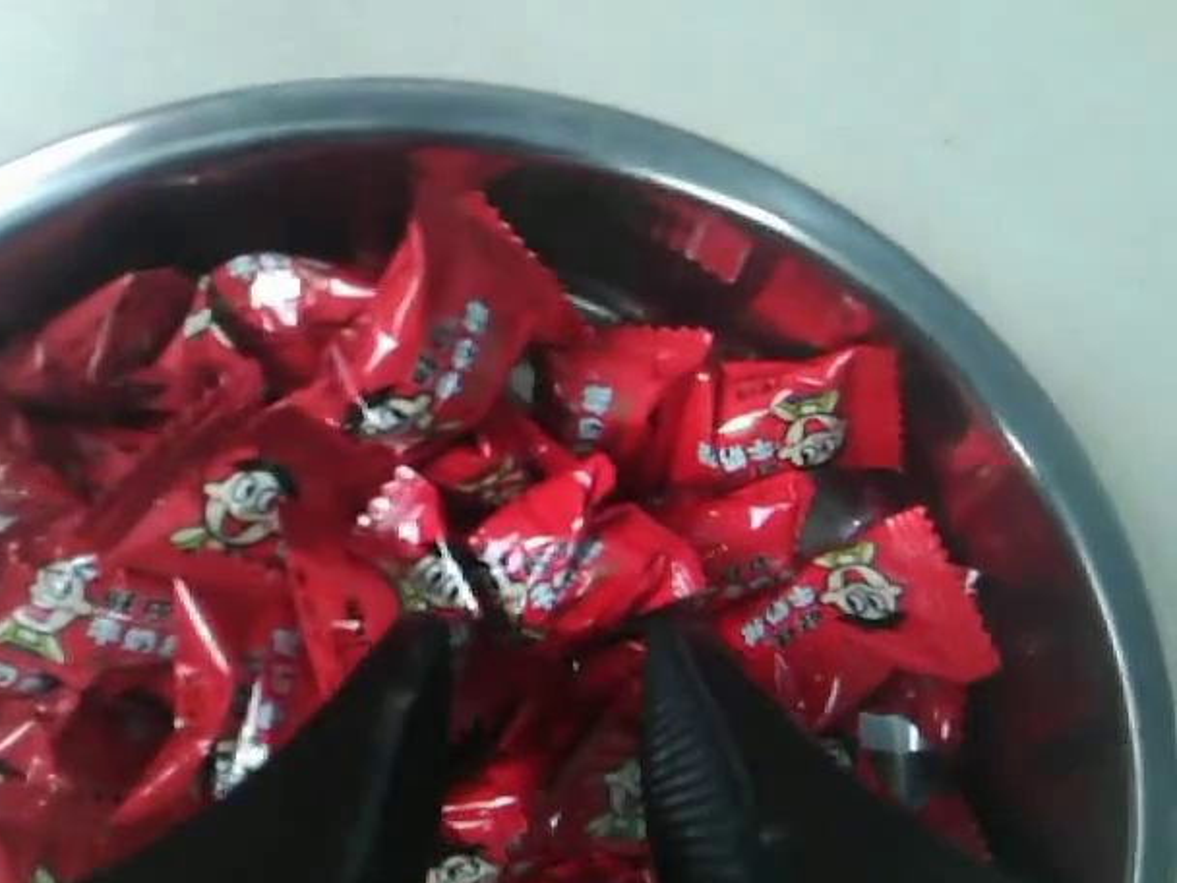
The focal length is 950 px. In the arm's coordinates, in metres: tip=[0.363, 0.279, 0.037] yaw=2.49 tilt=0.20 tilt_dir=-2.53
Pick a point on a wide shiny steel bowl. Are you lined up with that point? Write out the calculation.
Wide shiny steel bowl: pixel (198, 182)
Where the gripper would land: (541, 626)
Error right in the image: about -0.047 m
Error up in the image: about 0.061 m
Image right, in the arm's axes = (cos(yaw), sin(yaw)) = (cos(2.49), sin(2.49)) = (-0.795, 0.606)
Image up, in the arm's axes = (-sin(yaw), cos(yaw)) = (-0.606, -0.795)
Move = error right * image right + error up * image up = -0.047 * (-0.795, 0.606) + 0.061 * (-0.606, -0.795) = (0.000, -0.077) m
New position = tip + move = (0.363, 0.279) + (0.000, -0.077) = (0.363, 0.202) m
Distance to move = sqrt(0.000^2 + (-0.077)^2) = 0.077 m
Lined up (within 0.02 m)? 0.077 >= 0.02, so no
